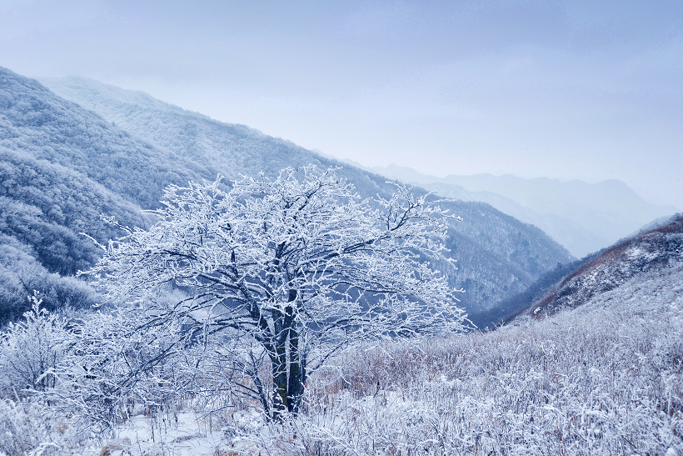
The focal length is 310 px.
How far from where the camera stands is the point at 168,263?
492cm

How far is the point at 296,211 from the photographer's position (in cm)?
488

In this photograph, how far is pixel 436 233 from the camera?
197 inches

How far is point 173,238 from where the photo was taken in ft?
14.0

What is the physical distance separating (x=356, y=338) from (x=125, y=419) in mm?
3992

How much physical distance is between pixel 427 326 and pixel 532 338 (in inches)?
137

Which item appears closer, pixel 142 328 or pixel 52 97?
pixel 142 328

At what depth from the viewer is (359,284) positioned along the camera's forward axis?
199 inches

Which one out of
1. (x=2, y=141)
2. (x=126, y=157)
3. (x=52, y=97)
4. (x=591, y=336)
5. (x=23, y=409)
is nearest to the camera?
(x=23, y=409)

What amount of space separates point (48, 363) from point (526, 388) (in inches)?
525

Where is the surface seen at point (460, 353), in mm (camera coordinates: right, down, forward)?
(2570, 2705, 6699)

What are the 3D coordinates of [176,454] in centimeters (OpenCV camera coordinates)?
(-187, 257, 351)

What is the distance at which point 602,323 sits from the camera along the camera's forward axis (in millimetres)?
8188

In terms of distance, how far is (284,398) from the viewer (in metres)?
4.57

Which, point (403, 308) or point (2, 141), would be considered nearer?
point (403, 308)

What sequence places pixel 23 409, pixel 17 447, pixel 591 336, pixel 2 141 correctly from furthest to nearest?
pixel 2 141, pixel 591 336, pixel 23 409, pixel 17 447

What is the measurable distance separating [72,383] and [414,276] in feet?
16.7

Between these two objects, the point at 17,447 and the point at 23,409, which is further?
the point at 23,409

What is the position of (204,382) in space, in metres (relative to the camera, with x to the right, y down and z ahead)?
(-2.57, 2.89, 5.81)

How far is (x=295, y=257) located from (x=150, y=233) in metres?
2.13

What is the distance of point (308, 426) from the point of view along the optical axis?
3139 mm

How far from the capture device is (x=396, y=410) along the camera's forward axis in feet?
11.6

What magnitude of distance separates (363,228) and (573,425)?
10.4ft
